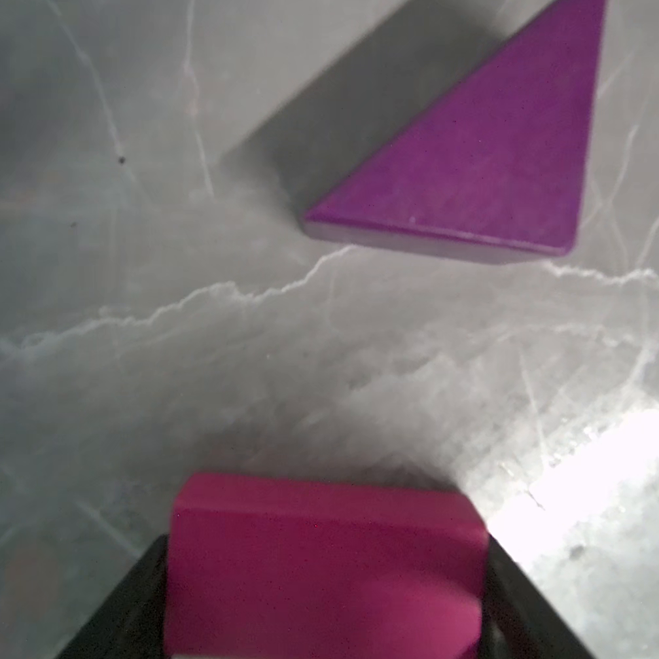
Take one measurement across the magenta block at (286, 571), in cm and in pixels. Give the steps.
True span ≈ 5.9 cm
Edge pixels: (167, 562), (482, 586)
Span in pixels = √((482 − 167)² + (586 − 562)²) = 316 px
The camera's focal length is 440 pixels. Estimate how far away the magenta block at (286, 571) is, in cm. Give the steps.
Depth = focal length × true span / span in pixels = 440 × 5.9 / 316 = 8.2 cm
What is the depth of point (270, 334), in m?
0.096
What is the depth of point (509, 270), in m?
0.096
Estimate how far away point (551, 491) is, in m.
0.098
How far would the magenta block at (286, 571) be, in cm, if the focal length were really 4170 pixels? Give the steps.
Depth = focal length × true span / span in pixels = 4170 × 5.9 / 316 = 77.9 cm
